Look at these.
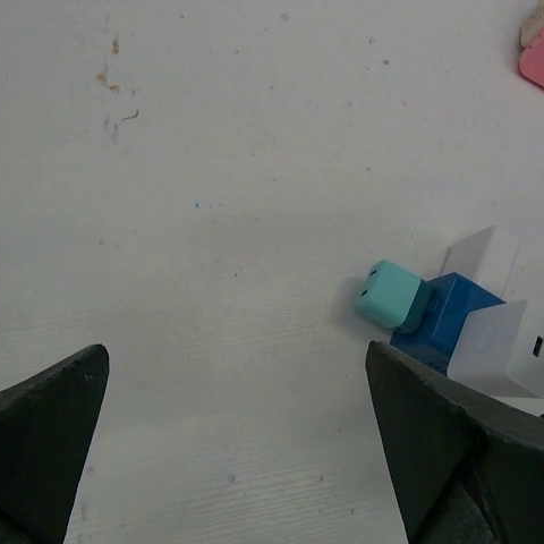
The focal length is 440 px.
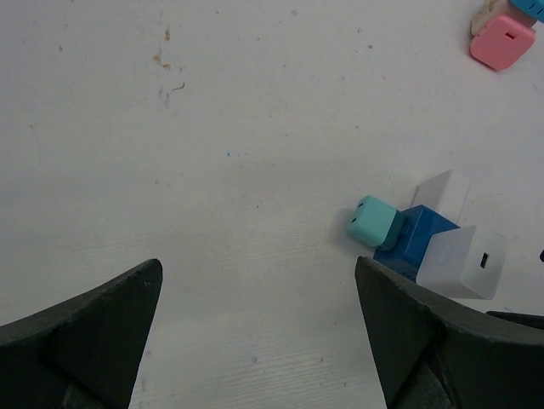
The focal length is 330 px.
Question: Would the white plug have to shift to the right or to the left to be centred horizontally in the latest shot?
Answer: left

